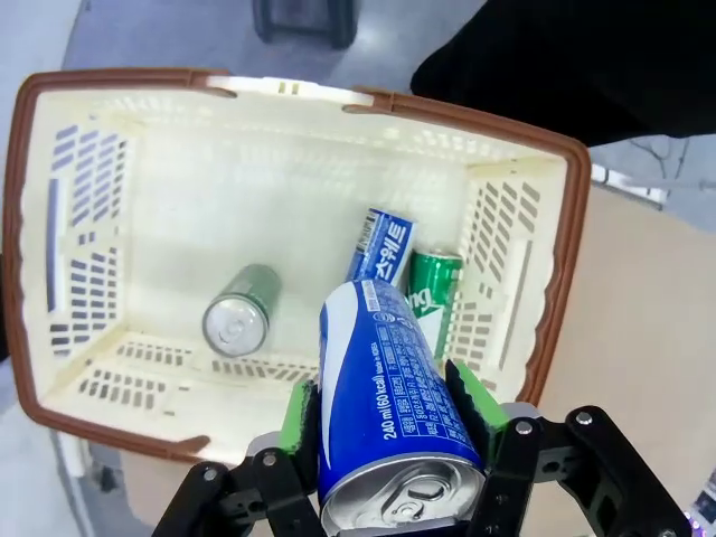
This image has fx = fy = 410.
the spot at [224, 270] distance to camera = 16.5 in.
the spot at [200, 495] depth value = 3.5 in.
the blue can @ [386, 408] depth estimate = 4.3 in.
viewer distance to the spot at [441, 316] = 15.6 in.
